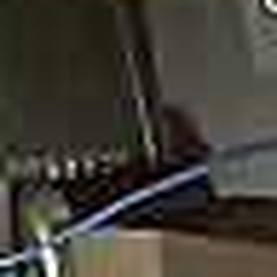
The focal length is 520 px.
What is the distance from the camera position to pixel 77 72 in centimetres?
51.5

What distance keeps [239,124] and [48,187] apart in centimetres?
26.8

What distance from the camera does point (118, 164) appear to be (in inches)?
20.35

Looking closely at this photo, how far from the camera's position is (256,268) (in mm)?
235

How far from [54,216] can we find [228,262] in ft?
0.47

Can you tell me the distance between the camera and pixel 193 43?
1.854 feet

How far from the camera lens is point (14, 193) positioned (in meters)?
0.39

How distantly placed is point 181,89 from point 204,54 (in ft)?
0.17

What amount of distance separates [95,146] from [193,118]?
10.7cm

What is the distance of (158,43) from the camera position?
540 mm

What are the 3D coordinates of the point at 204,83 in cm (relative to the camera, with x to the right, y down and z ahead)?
(6.5, -5.5, 56.4)

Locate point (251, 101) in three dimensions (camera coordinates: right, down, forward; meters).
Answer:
(0.117, -0.039, 0.596)

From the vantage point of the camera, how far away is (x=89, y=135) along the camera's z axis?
0.51 metres

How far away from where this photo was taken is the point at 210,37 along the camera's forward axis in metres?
0.58

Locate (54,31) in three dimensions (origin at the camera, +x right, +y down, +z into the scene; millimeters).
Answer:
(-82, -104, 514)

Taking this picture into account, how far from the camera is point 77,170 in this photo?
19.26 inches

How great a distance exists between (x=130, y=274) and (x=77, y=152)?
20.7 cm
